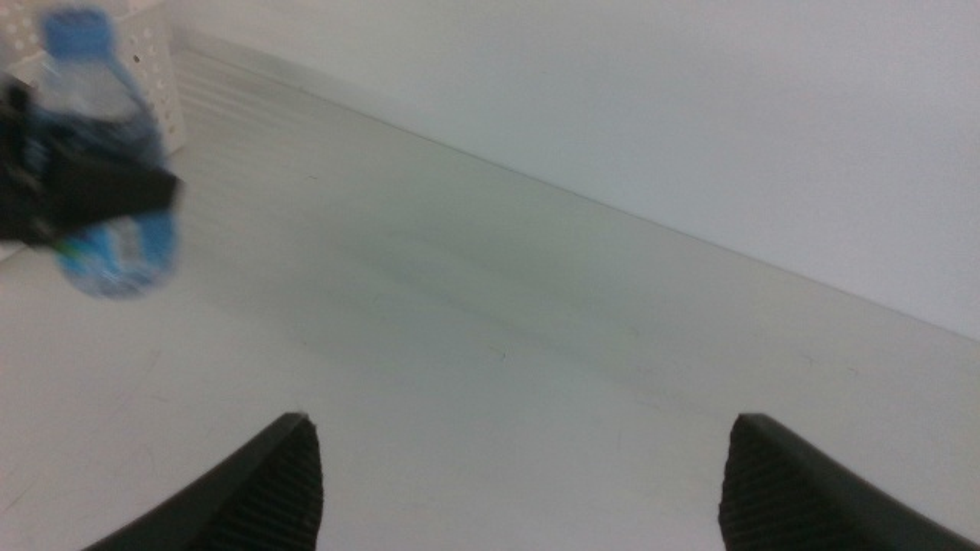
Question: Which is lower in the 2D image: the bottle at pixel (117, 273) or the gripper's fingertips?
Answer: the gripper's fingertips

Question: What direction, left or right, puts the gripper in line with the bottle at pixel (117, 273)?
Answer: left

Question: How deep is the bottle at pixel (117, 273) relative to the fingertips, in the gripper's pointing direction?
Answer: 24.8 centimeters

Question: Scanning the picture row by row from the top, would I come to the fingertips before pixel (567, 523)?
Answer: yes

